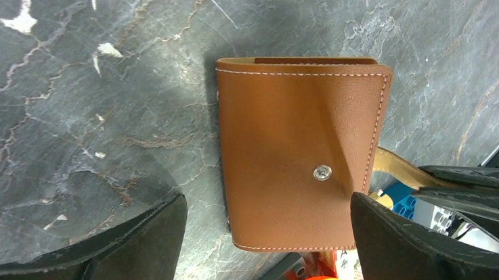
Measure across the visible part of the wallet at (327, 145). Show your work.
Real span ≈ 10.5 cm
Endpoints: (323, 58), (333, 249)
Span in the image = √((333 − 323)² + (249 − 58)²) = 191 px
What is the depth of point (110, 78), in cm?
11.3
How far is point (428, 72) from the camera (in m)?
0.236
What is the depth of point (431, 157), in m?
0.301
